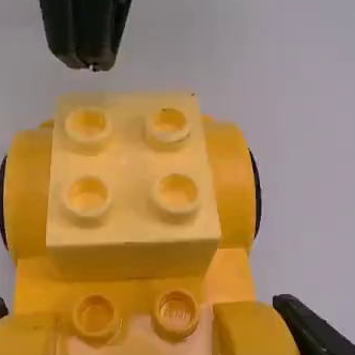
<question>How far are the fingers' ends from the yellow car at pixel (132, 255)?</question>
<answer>About 2 cm from the yellow car at pixel (132, 255).</answer>
